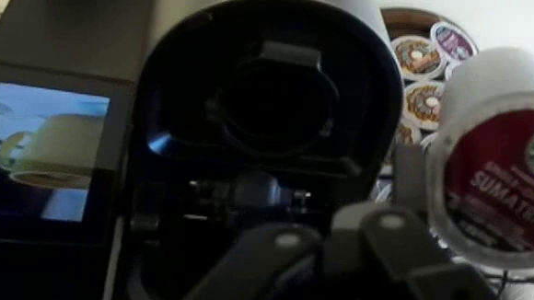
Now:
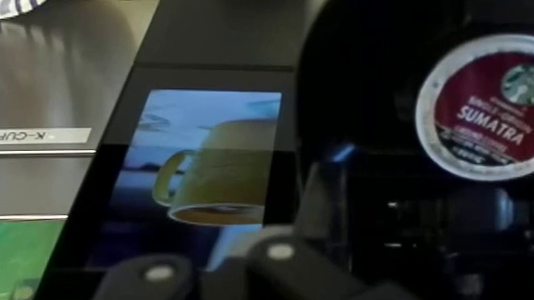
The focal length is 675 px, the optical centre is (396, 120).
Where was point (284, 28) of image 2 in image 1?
[115, 49]
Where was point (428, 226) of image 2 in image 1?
[218, 200]
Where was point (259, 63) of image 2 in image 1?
[91, 73]
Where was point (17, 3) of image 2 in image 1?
out of view
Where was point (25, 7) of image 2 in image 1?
out of view
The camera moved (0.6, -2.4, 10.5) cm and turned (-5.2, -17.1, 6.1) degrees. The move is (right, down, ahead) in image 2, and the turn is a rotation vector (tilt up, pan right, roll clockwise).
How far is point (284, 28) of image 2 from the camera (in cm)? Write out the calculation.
Match in image 1: (115, 49)
Lens distortion: small
With the camera's turn undone = (115, 49) rotated by (5.2, 17.1, -6.1) degrees = (320, 12)
Shift in x = 320 − 284 = 36 px
Pixels from centre = 320 − 396 = -76 px
Depth = (focal length × move right − pixels from centre × move ahead) / shift = (675 × 0.6 − (-76) × 10.5) / 36 = (405 − (-798)) / 36 = 1203 / 36 = 33.4 cm
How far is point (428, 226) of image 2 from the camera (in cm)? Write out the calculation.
Match in image 1: (218, 200)
Lens distortion: small
With the camera's turn undone = (218, 200) rotated by (5.2, 17.1, -6.1) degrees = (430, 144)
Shift in y = 144 − 226 = -82 px
Pixels from centre = 144 − 120 = 24 px
Depth = (focal length × move down − pixels from centre × move ahead) / shift = (675 × (-2.4) − 24 × 10.5) / (-82) = (-1620 − 252) / (-82) = -1872 / (-82) = 22.8 cm
